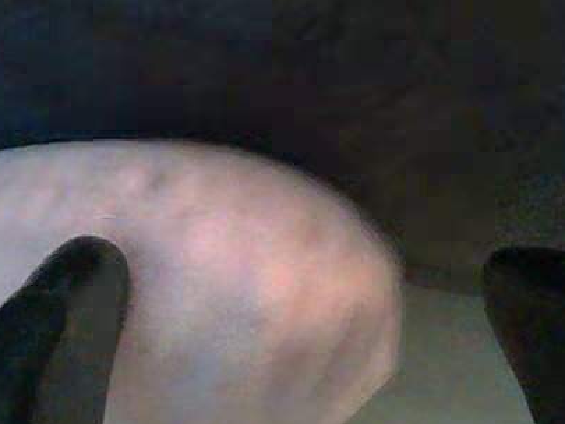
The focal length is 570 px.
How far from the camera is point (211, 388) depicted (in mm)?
103

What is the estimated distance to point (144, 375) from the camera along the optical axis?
10.1 centimetres

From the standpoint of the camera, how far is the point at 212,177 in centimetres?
11.0

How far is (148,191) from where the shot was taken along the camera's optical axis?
0.355ft

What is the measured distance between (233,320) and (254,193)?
0.025 meters

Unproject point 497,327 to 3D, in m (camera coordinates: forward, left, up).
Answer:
(0.103, -0.037, -0.020)

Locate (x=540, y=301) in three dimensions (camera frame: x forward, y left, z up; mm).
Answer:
(88, -38, -13)

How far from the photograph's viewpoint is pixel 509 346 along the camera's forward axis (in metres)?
0.098

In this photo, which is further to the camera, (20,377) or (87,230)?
(87,230)

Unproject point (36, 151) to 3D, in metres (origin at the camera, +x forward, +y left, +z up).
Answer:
(0.123, 0.055, 0.014)

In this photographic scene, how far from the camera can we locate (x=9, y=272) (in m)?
0.107

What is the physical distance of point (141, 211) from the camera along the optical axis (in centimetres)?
10.6

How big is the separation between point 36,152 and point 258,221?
5.5cm

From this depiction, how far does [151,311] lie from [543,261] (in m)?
0.065

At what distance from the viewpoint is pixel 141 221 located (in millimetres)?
105

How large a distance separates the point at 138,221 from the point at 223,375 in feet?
0.108

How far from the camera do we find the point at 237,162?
0.383ft

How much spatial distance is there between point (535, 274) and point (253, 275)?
0.148 feet
